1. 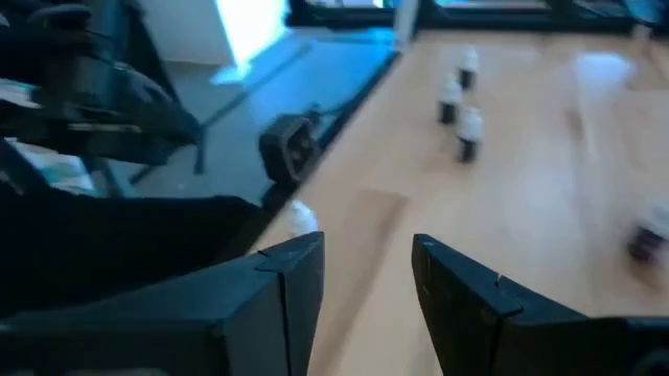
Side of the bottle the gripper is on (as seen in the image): left
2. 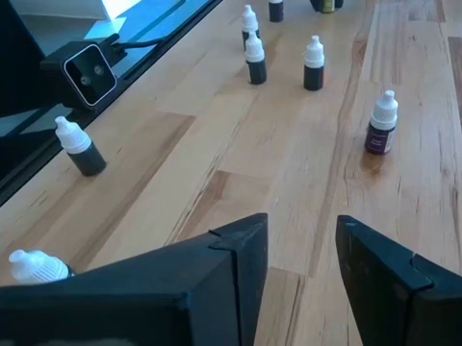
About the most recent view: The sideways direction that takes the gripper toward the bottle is left.
